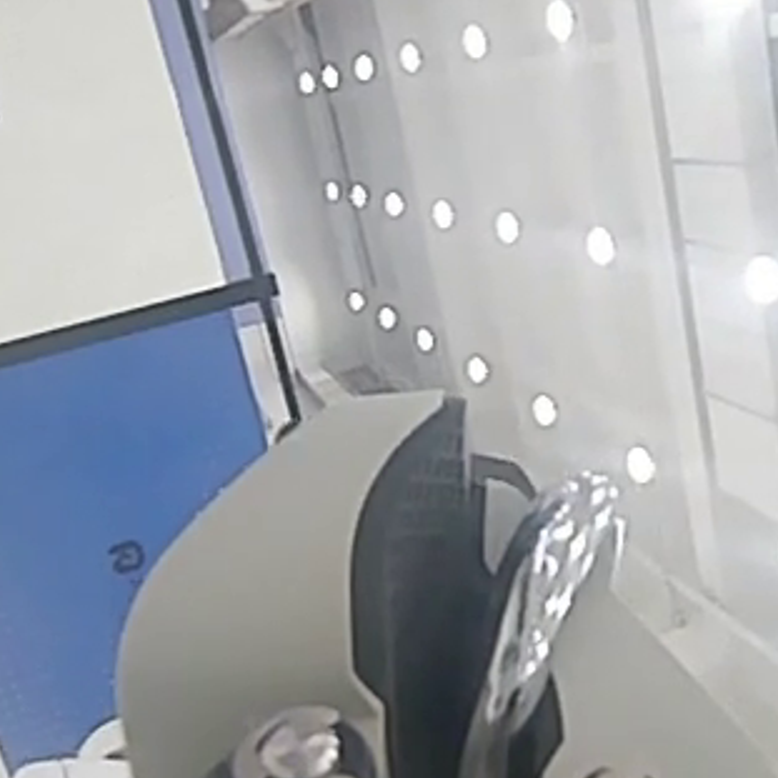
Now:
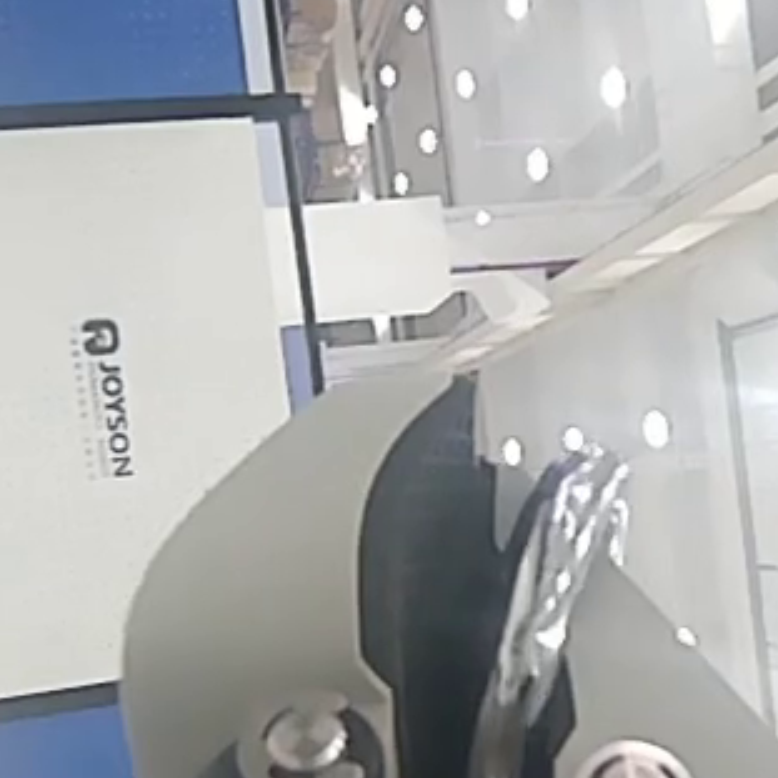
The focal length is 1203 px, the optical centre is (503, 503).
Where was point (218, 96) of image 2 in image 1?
out of view
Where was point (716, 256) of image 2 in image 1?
out of view
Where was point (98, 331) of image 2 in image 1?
out of view
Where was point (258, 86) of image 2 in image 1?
out of view
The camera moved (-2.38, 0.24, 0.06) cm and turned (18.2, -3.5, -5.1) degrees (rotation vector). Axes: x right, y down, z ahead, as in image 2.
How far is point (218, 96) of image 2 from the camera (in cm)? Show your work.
In image 1: out of view, so can't triangulate
Estimated depth ≈ 306.4 cm
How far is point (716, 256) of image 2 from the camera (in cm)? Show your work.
In image 1: out of view, so can't triangulate
Estimated depth ≈ 598.3 cm
